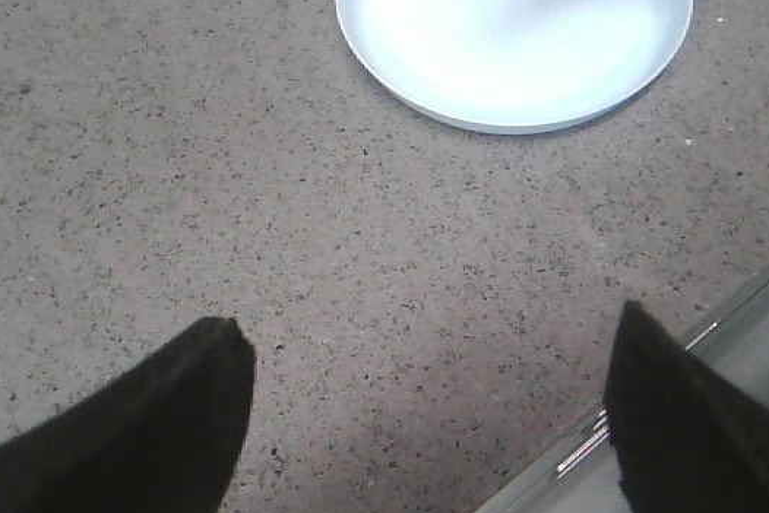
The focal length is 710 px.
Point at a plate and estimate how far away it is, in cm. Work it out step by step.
Position in the image: (513, 12)
Endpoints: (338, 11), (690, 11)
Span in pixels = 690 − 338 = 352 px
Actual span ≈ 17.8 cm
Distance from the camera = focal length × actual span ÷ span in pixels = 710 × 17.8 ÷ 352 = 35.9 cm
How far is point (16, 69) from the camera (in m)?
0.383
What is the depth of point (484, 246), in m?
0.322
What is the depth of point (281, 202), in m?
0.337
